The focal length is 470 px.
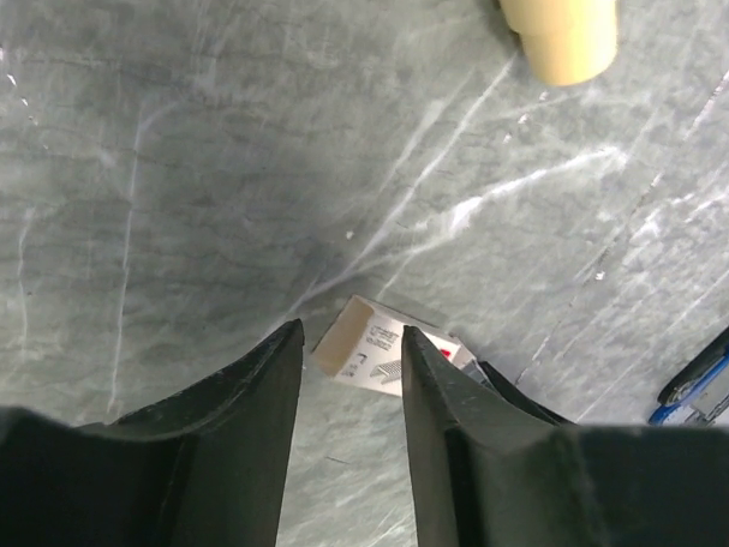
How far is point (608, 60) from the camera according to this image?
135mm

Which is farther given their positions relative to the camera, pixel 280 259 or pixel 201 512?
pixel 280 259

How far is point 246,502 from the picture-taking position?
0.085 m

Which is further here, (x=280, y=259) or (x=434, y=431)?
(x=280, y=259)

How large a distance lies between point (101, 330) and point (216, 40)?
86mm

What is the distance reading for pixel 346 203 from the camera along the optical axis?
0.151 m

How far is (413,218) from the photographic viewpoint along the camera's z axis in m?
0.168

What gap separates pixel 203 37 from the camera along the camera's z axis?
4.25 inches

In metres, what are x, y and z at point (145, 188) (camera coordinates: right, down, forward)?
(-0.055, -0.021, 0.120)

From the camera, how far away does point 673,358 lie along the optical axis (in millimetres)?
389

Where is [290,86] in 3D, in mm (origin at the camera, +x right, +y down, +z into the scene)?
(-19, -49, 123)

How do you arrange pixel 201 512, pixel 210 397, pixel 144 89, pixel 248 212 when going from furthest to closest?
pixel 248 212, pixel 144 89, pixel 210 397, pixel 201 512

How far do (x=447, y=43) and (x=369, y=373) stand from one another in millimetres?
115

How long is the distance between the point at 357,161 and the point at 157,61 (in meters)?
0.060

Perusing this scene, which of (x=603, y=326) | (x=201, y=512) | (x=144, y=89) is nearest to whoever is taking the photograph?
(x=201, y=512)

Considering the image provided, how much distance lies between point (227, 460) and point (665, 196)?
10.05 inches

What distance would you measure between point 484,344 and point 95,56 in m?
0.197

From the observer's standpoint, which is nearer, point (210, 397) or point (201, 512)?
point (201, 512)

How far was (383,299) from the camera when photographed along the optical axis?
18.3 cm

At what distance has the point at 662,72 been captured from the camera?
189 mm

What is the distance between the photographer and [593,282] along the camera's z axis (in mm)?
254

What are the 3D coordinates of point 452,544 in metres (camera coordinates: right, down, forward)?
(0.012, 0.038, 0.065)

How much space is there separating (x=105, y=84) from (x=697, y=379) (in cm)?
49.4
